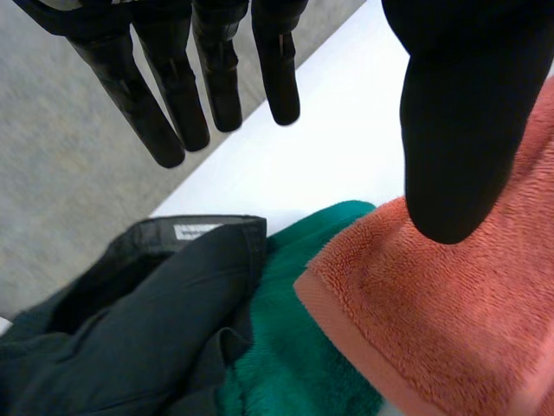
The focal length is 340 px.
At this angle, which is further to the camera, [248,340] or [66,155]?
[66,155]

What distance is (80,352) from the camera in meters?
0.202

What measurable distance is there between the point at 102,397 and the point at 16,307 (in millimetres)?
516

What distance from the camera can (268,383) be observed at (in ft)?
0.621

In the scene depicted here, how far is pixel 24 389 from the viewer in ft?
0.619

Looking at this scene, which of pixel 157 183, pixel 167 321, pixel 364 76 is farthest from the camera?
pixel 157 183

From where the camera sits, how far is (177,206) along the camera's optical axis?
22.34 inches

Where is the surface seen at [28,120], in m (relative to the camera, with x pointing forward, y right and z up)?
(0.487, -0.360, 0.131)

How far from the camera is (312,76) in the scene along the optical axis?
57.9 centimetres

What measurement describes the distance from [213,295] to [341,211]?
0.112 metres

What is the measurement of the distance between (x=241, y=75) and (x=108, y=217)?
0.340 m

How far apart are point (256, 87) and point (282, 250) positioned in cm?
42.6

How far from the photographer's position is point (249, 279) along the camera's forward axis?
0.791 ft

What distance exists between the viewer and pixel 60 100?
497mm

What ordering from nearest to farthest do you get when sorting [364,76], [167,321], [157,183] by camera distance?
[167,321] → [364,76] → [157,183]

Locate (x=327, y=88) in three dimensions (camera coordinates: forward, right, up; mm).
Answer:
(524, 77, 189)

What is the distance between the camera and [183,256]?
0.236 meters

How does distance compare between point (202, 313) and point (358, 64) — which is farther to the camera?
point (358, 64)

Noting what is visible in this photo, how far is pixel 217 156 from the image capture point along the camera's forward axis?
589 mm

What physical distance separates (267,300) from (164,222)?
189mm

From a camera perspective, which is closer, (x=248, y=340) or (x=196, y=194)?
(x=248, y=340)

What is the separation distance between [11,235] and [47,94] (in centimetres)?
22.4

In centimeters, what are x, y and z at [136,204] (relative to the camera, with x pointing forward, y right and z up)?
(59.6, -24.9, 1.2)
